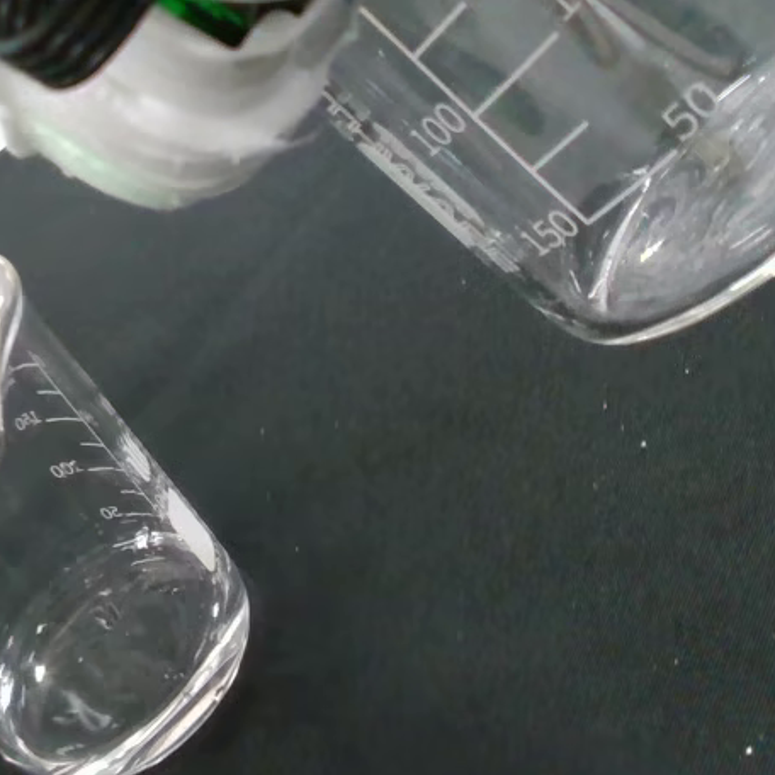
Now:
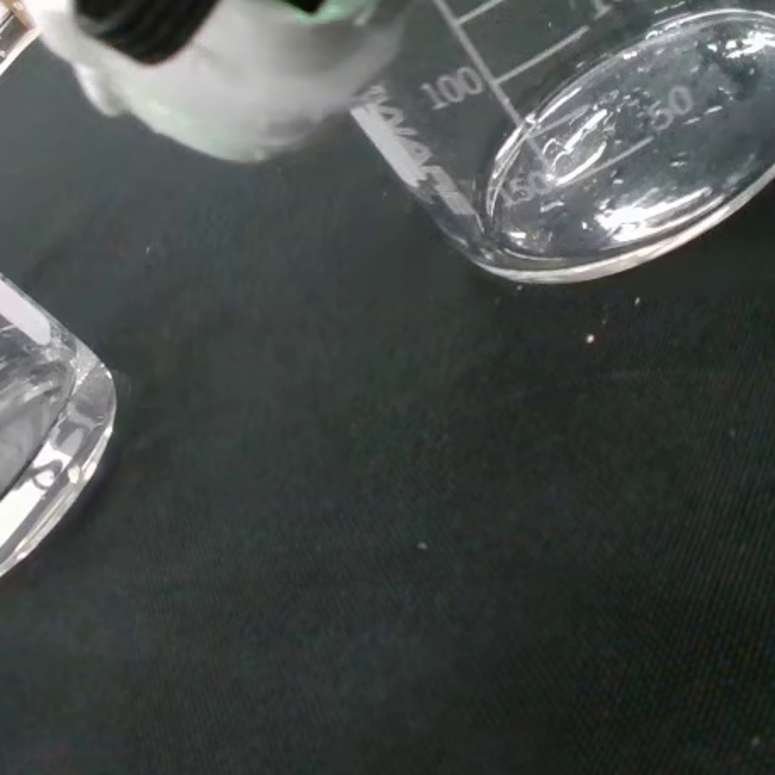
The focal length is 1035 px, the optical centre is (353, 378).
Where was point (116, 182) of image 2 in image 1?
[212, 325]
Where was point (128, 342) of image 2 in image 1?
[249, 539]
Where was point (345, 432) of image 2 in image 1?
[507, 752]
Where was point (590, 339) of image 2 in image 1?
[753, 748]
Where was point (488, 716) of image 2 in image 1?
out of view
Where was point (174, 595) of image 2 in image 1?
out of view
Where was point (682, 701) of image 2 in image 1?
out of view
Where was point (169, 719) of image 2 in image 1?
out of view
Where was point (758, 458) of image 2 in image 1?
out of view
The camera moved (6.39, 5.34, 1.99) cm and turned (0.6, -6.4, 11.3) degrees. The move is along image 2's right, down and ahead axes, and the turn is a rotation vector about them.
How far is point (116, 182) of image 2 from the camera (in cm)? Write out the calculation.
Same point in image 1: (212, 325)
Lens distortion: small
Corrected for the turn = (212, 325) rotated by (-0.6, 6.4, -11.3) degrees = (321, 353)
Parallax in x = 321 − 116 = 205 px
Pixels from centre = 321 − 353 = -32 px
Depth = (focal length × move right − pixels from centre × move ahead) / parallax = (1035 × 6.39 − (-32) × 1.99) / 205 = (6613.65 − (-63.68)) / 205 = 6677.33 / 205 = 32.6 cm
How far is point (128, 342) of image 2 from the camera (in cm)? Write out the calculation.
Same point in image 1: (249, 539)
Lens distortion: small
Corrected for the turn = (249, 539) rotated by (-0.6, 6.4, -11.3) degrees = (399, 555)
Parallax in x = 399 − 128 = 271 px
Pixels from centre = 399 − 353 = 46 px
Depth = (focal length × move right − pixels from centre × move ahead) / parallax = (1035 × 6.39 − 46 × 1.99) / 271 = (6613.65 − 91.54) / 271 = 6522.11 / 271 = 24.1 cm
